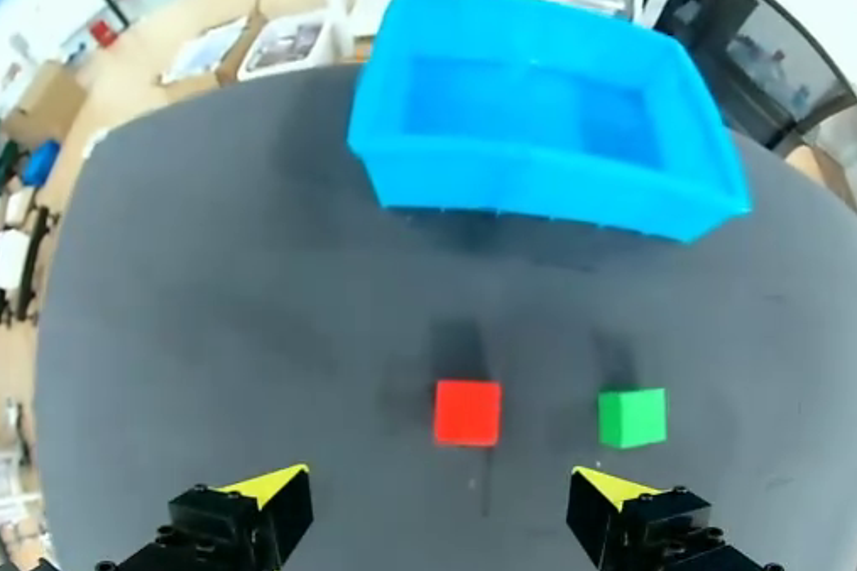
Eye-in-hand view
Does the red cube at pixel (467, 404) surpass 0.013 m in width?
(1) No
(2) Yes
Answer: (2) Yes
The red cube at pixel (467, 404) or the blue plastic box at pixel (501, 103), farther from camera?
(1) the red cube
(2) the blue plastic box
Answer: (2) the blue plastic box
